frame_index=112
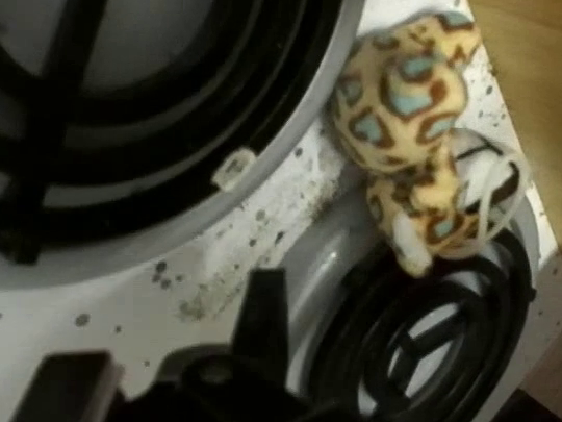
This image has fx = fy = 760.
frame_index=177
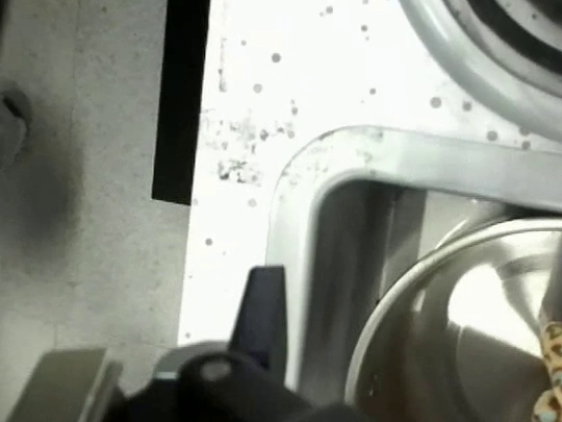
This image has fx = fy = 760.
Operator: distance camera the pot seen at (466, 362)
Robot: About 8.8 in.
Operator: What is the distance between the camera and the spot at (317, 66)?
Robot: About 8.2 in.
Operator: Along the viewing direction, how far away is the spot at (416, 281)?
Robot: About 8.3 in.
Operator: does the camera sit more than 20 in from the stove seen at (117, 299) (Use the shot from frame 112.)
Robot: No.
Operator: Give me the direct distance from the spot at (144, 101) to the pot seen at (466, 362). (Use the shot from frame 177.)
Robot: About 25.6 in.
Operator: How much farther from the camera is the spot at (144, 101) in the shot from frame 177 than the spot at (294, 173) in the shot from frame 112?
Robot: 24.7 in.
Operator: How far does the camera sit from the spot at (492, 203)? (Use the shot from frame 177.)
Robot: About 8.2 in.
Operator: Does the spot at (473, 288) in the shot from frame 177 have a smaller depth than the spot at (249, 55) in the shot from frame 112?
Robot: No.
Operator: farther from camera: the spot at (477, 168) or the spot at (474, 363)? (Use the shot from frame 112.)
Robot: The spot at (474, 363).
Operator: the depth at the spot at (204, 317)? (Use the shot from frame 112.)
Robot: About 7.8 in.
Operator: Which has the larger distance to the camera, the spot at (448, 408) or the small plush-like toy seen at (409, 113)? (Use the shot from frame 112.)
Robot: The spot at (448, 408).
